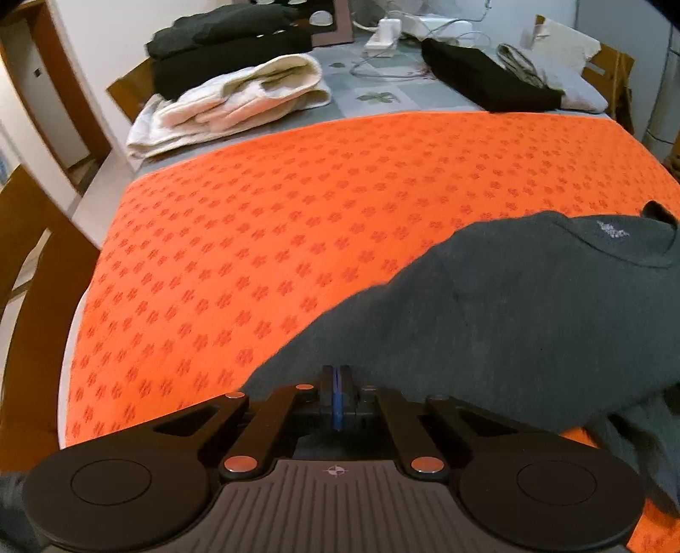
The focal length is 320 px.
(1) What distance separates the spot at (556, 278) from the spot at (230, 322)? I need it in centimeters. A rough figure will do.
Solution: Approximately 21 centimeters
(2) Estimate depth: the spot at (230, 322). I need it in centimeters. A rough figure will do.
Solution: Approximately 21 centimeters
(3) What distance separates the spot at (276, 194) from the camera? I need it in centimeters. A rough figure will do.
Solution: Approximately 28 centimeters
